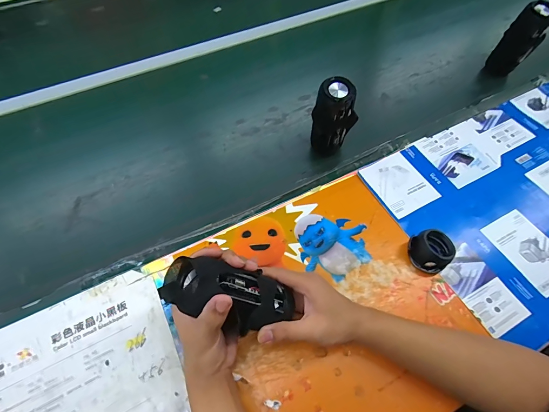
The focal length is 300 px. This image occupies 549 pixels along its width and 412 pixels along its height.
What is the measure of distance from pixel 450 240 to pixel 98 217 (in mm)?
626

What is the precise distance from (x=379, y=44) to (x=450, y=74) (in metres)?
0.390

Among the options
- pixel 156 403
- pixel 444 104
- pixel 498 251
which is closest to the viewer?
pixel 156 403

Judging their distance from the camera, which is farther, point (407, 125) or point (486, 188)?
point (407, 125)

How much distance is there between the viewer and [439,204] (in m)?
0.545

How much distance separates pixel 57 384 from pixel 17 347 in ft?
0.284

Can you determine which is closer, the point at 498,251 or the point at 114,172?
the point at 498,251

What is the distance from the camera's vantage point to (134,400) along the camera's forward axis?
396 millimetres

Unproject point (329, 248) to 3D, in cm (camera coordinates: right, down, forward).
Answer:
(9.1, 7.1, 50.1)

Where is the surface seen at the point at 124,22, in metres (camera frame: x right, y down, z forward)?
(-0.569, -0.693, 1.138)

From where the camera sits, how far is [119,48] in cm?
120.1

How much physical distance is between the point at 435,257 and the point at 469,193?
17.2cm

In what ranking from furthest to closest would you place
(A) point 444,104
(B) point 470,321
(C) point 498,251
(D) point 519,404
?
(A) point 444,104
(C) point 498,251
(B) point 470,321
(D) point 519,404

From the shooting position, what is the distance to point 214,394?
0.344 metres

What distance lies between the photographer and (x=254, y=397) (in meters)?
0.394

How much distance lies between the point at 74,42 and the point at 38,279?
3.439 feet

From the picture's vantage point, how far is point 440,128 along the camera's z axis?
633 millimetres

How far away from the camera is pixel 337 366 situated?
415 millimetres

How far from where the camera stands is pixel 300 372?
411mm

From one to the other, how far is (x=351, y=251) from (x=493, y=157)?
0.364m

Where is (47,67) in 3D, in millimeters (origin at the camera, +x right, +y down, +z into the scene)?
(-864, -527, 1145)

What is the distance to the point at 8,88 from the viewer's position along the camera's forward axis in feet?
3.701

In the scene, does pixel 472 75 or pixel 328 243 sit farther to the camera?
pixel 472 75
